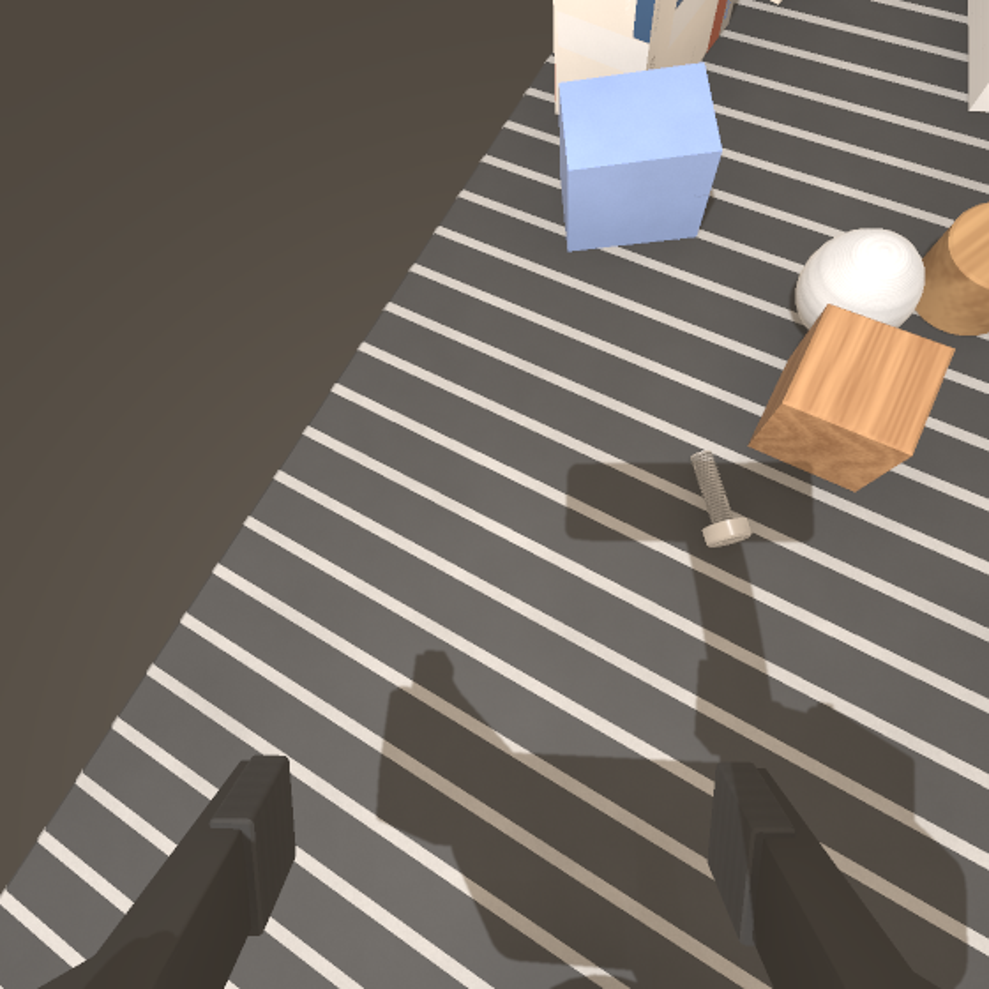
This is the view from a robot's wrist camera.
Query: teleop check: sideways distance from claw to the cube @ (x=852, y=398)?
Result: 10.7 cm right, approximately.
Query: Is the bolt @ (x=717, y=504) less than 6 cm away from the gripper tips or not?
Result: No
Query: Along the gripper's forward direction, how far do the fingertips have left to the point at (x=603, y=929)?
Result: 5.3 cm from the fingertips.
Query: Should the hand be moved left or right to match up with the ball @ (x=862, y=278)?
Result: The ball @ (x=862, y=278)? right.
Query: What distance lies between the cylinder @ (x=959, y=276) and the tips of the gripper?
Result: About 22.9 cm.
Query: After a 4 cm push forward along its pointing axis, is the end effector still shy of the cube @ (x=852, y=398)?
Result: Yes
